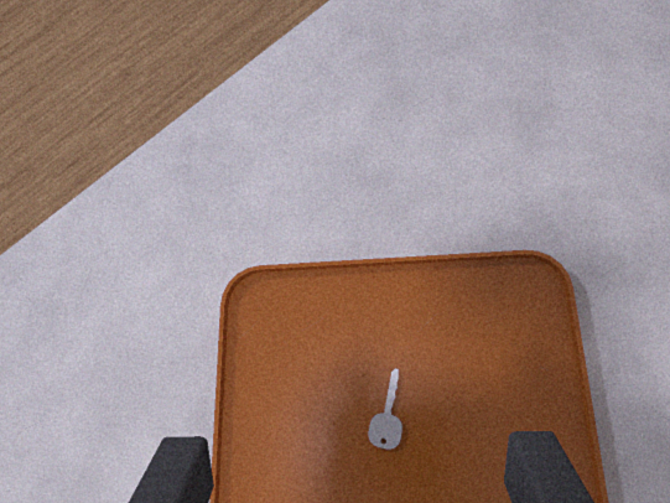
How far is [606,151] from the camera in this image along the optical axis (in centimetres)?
36.8

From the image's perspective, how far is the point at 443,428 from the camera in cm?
32.2

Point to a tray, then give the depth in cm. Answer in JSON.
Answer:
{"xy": [450, 403], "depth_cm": 32.6}

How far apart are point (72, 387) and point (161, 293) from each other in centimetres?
9.4

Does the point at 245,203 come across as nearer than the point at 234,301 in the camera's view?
No

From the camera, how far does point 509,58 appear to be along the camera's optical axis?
40.6 centimetres

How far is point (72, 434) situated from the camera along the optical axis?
0.361 m

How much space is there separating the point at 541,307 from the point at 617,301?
53 millimetres

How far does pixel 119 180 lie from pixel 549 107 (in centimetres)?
36.2

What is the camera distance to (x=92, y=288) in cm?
39.5

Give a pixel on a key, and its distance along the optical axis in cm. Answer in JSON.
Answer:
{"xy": [387, 420], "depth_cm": 32.6}

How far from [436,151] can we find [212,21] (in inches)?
57.01

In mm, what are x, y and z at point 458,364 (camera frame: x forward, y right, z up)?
(333, 86, -79)

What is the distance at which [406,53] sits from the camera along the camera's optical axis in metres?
0.421

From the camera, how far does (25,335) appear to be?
39.1 centimetres

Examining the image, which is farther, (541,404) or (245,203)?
(245,203)

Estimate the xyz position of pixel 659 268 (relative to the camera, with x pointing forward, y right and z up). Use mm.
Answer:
(336, 231, -12)

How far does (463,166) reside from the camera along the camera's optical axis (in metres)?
0.382

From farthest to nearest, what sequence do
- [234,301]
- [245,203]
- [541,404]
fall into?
[245,203] > [234,301] > [541,404]
